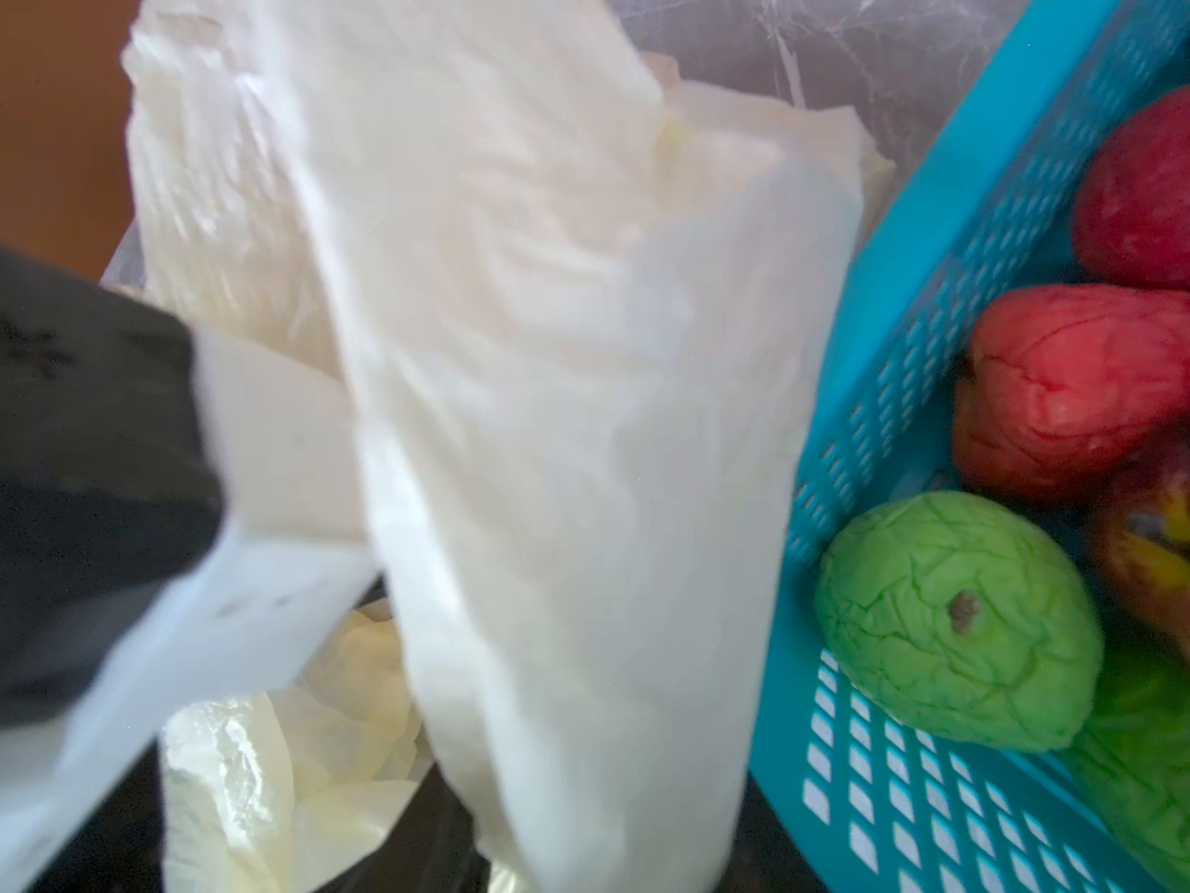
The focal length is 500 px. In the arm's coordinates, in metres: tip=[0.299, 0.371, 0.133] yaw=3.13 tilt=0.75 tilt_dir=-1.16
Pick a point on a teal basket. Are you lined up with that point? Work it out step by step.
Teal basket: at (907, 810)
Where the gripper would land if it went straight down: (660, 663)
Gap right in the image: about 0.059 m
Gap up in the image: about -0.025 m
Image right, in the arm's axes = (cos(yaw), sin(yaw)) = (cos(3.13), sin(3.13)) = (-1.000, 0.012)
Image up, in the arm's axes = (-sin(yaw), cos(yaw)) = (-0.012, -1.000)
Move = gap right * image right + gap up * image up = 0.059 * (-1.000, 0.012) + (-0.025) * (-0.012, -1.000) = (-0.059, 0.026) m
Target = tip + move = (0.299, 0.371) + (-0.059, 0.026) = (0.240, 0.397) m
Distance to move = sqrt((-0.059)^2 + 0.026^2) = 0.064 m
Lined up (within 0.02 m)? 0.064 >= 0.02, so no
